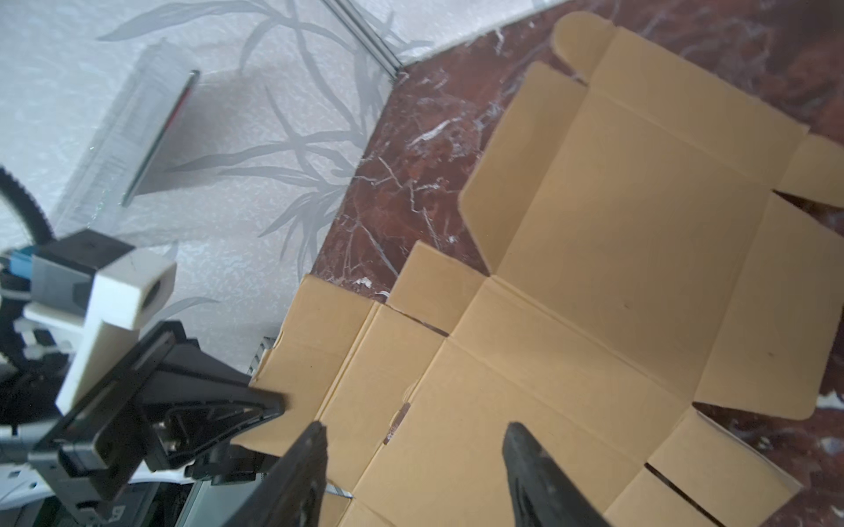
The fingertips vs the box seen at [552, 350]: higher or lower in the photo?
lower
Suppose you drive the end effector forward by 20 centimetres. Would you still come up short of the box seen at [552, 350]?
no
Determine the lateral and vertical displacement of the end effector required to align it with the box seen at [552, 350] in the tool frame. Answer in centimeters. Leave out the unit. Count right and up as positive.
(+9.3, -4.5)
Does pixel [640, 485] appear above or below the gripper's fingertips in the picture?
below
